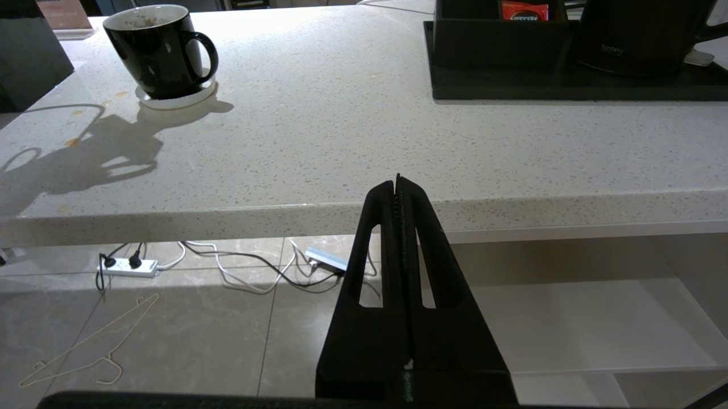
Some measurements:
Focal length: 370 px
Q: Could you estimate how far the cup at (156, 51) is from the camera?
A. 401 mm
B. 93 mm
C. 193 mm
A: A.
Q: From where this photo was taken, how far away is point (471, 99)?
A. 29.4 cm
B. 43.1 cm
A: B.
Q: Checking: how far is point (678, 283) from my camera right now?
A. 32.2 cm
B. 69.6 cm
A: B.
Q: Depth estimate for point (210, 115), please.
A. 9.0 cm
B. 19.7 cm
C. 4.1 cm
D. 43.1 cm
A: D.
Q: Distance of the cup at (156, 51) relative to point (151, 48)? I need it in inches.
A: 0.2 in
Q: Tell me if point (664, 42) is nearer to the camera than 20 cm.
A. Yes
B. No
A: B.
